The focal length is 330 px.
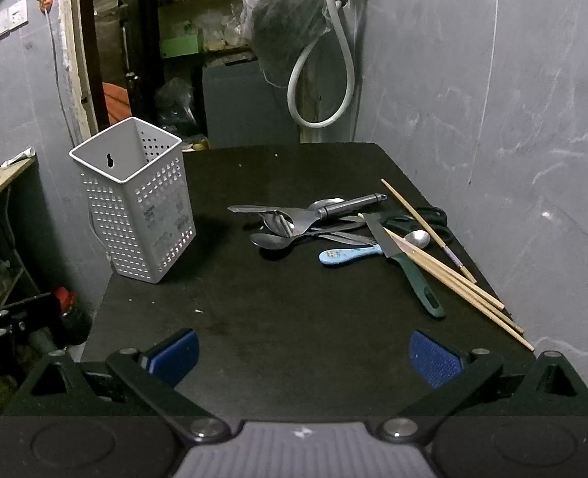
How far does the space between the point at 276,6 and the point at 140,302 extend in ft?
2.135

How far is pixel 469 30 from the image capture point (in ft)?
1.056

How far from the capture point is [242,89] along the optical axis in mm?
1194

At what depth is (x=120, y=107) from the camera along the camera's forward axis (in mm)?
1525

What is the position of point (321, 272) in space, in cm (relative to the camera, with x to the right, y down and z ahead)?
(3.3, 3.9, 38.8)

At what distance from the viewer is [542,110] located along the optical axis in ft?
0.780

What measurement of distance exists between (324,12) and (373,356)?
74.0 cm

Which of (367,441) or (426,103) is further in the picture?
(426,103)

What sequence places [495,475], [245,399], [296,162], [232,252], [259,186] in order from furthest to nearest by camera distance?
[296,162]
[259,186]
[232,252]
[245,399]
[495,475]

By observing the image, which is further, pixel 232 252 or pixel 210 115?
pixel 210 115

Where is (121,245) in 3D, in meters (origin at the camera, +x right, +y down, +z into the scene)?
(-0.201, 0.005, 0.347)

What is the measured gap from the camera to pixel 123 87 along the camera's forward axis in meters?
1.457

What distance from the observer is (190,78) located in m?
1.799

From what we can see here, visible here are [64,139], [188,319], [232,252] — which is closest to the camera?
[188,319]

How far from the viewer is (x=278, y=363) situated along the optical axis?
288mm

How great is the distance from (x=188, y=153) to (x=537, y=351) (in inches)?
29.24

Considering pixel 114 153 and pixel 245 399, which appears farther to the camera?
pixel 114 153

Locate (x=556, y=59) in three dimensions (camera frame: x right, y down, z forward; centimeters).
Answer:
(24.1, -17.3, 19.8)

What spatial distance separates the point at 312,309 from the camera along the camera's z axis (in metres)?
0.341

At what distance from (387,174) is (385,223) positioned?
0.616 ft

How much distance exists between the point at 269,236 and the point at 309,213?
75 millimetres

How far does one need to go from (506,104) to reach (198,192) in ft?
1.608

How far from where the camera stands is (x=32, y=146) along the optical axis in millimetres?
830
